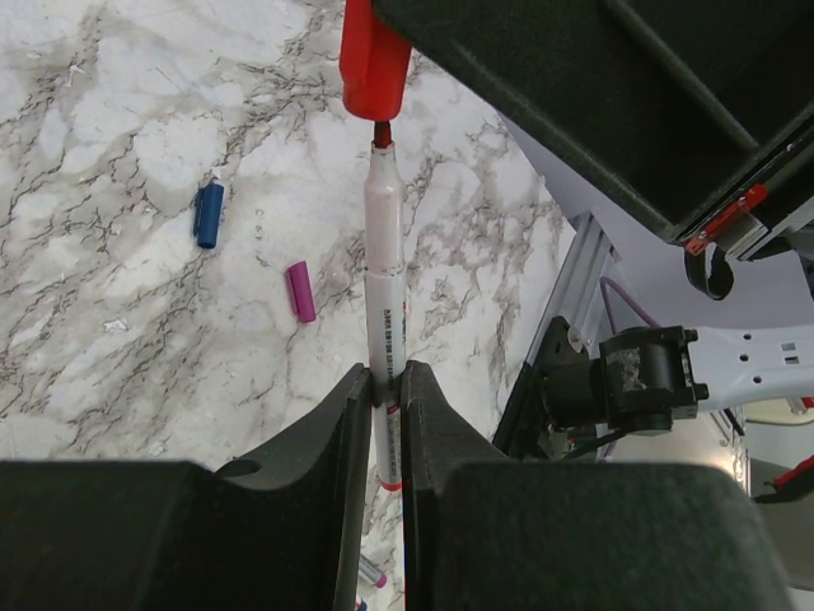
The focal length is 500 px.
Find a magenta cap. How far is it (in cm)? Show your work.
Pixel: (298, 273)
Edge pixels: (294, 264), (307, 322)
Span in the image = sqrt((307 - 294)**2 + (322 - 264)**2) = 59 px
True span ~ 4.1 cm
Distance from the camera = focal length * true span / span in the image = 500 * 4.1 / 59 = 34.7 cm
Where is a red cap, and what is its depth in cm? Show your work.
Pixel: (374, 56)
Edge pixels: (339, 56), (407, 65)
Span in the image = sqrt((407 - 339)**2 + (65 - 56)**2) = 69 px
True span ~ 1.1 cm
Distance from the camera = focal length * true span / span in the image = 500 * 1.1 / 69 = 8.0 cm
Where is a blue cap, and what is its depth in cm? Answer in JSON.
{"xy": [210, 196], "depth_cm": 30.9}
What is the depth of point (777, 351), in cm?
37.5
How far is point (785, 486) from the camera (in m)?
0.811
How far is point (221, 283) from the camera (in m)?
0.310
